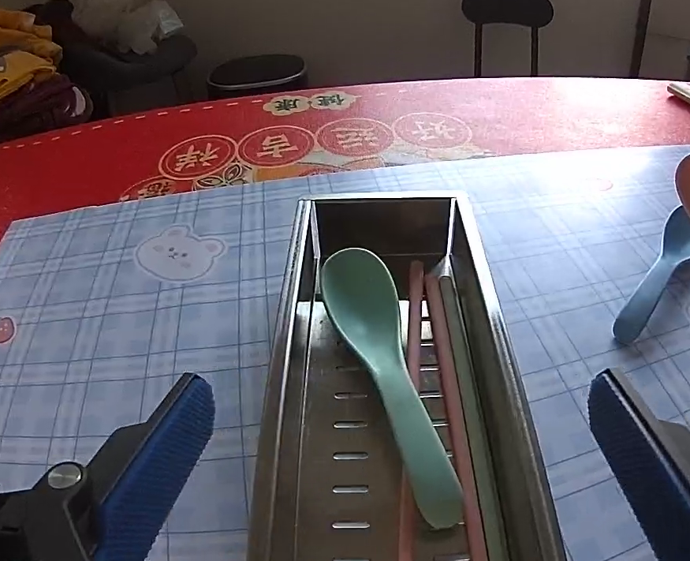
[request] What's the distance from my viewpoint to the steel tray at <276, 424> in m? A rough figure will do. Answer in JSON.
[reply] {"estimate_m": 0.17}
[request] From this vantage point, how far off is point <371, 517> in m? A rough figure will do. Answer in JSON.
[reply] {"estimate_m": 0.18}
[request] How do point <509, 141> and point <657, 246> compare, which is closer to the camera? Answer in JSON.
[reply] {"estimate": "point <657, 246>"}
[request] Assess if point <456, 243> is at a larger distance from the camera than point <400, 167>. Answer in JSON.
[reply] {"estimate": false}
[request] When you look at this photo, can you tell me which of the two, point <682, 396> or point <84, 268>, is positioned farther away from the camera that took it? Answer in JSON.
[reply] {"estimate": "point <84, 268>"}
